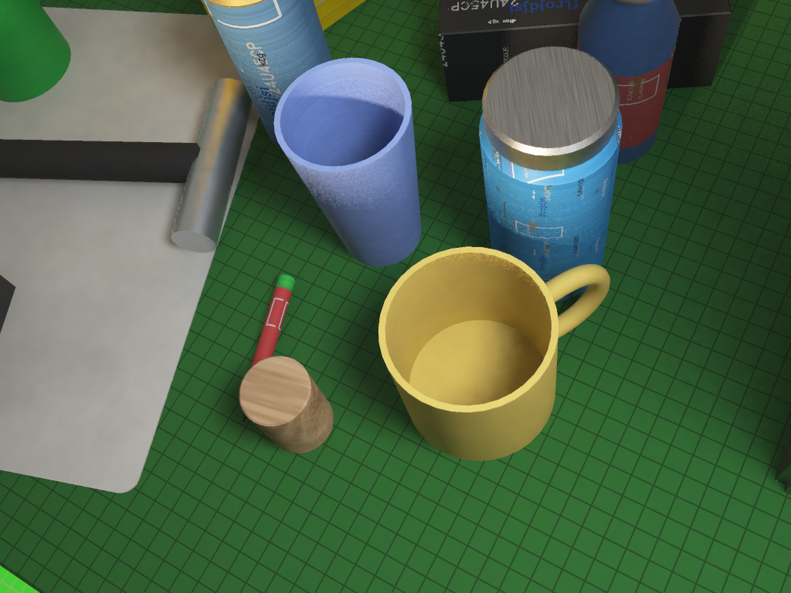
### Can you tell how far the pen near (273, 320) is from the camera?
18.3 in

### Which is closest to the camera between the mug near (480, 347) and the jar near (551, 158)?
the jar

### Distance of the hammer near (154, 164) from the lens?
20.0 in

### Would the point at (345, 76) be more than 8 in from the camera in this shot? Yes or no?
yes

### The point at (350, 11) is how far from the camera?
22.4 in

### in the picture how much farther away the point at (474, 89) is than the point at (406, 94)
4.8 in

